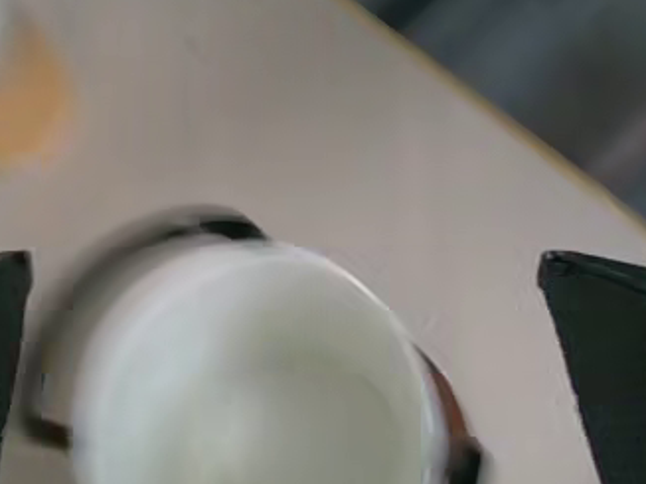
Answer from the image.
I want to know how far point (360, 74) is from the camera. 28.6 centimetres.
Estimate how far from the lens point (40, 149) is. 28.9 centimetres.
What distance is point (411, 101) from the camera at? 28.1 centimetres.
Point (285, 289) and point (629, 131): which of them is farther from the lens? Point (629, 131).
Please report the distance between the lens and point (439, 89). 28.2 centimetres.
Judging from the image, how far is point (40, 149) from point (285, 289)? 15.6 centimetres.
